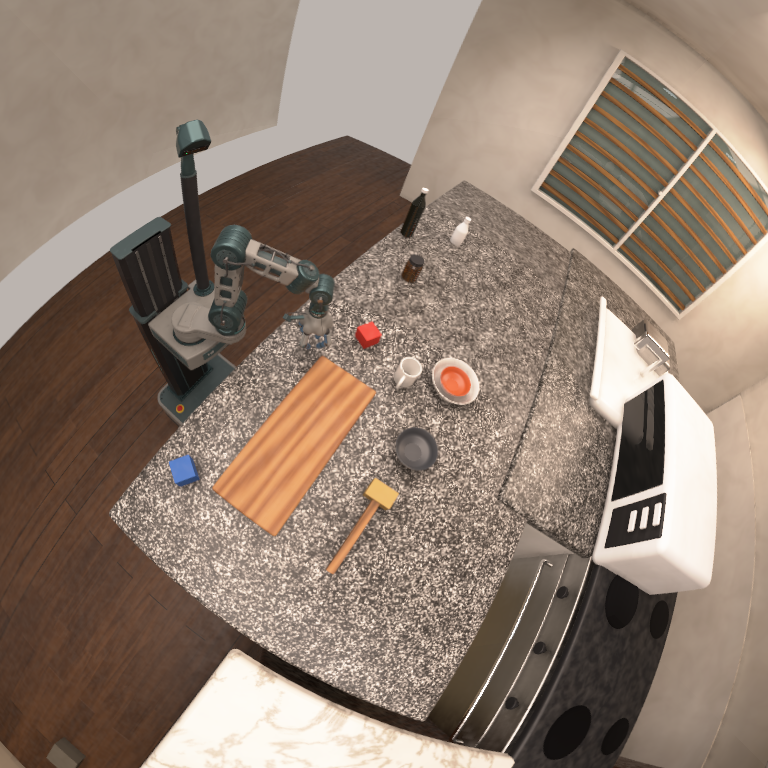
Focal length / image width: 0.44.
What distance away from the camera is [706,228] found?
6.143 feet

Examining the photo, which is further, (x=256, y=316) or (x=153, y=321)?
(x=256, y=316)

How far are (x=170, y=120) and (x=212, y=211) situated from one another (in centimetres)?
144.8

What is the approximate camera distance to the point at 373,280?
4.856 ft

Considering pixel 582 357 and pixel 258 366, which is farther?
pixel 582 357

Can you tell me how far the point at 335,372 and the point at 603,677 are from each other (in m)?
1.66

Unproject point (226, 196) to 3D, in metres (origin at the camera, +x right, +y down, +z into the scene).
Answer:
(-1.583, -1.884, 2.823)

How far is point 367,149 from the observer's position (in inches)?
158.78

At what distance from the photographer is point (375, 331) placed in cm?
127.4

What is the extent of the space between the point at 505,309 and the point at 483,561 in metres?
1.21

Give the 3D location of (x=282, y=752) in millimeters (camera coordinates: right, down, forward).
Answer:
(-281, 1022, 514)

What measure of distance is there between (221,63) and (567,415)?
4.69 m

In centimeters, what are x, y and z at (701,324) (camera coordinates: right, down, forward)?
(340.9, -63.9, 250.3)

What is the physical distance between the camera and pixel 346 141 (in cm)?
402.8

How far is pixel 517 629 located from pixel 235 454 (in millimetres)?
1372

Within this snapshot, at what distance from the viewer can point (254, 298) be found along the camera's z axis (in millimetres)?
2343

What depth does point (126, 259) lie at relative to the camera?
810 mm

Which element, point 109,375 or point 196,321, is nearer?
point 196,321

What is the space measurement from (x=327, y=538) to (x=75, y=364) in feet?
7.21

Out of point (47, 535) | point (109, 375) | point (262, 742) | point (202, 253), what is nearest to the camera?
point (262, 742)

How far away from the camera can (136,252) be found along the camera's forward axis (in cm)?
82.8

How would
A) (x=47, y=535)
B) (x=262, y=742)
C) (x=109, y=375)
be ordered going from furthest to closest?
(x=109, y=375)
(x=47, y=535)
(x=262, y=742)

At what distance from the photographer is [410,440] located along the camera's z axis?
1.15 metres
